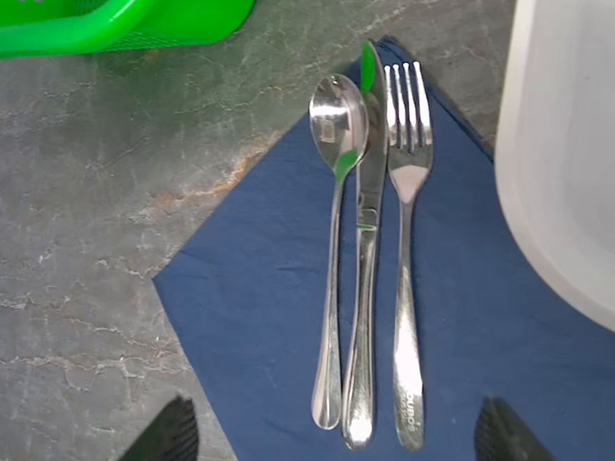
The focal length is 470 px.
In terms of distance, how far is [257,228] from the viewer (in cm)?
26.9

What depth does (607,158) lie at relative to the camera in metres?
0.184

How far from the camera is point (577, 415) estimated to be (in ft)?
0.627

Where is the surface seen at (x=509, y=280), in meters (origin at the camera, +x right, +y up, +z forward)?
(0.089, -0.019, 0.203)

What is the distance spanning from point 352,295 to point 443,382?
56mm

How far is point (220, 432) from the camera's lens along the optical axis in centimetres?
28.4

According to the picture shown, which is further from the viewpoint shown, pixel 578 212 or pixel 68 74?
pixel 68 74

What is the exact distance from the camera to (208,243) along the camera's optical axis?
286mm

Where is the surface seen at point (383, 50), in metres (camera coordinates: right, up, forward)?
(0.041, 0.089, 0.234)

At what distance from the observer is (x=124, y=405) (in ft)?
1.062

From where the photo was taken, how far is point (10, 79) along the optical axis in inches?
16.15

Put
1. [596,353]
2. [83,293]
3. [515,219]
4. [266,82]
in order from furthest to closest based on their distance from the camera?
[83,293]
[266,82]
[596,353]
[515,219]

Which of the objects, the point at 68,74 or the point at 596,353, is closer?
the point at 596,353

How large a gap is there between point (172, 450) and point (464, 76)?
19.0cm

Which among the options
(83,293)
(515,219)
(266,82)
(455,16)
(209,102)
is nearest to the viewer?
(515,219)

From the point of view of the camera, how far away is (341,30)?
0.814 feet

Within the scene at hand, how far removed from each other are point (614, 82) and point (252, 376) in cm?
22.3

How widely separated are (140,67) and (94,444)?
0.238m

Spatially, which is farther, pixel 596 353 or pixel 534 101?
pixel 596 353

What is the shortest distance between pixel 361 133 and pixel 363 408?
0.414 ft

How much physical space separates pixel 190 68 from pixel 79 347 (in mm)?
197

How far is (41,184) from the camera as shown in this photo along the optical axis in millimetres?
380

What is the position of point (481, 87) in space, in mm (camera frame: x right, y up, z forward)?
(83, 64, 210)
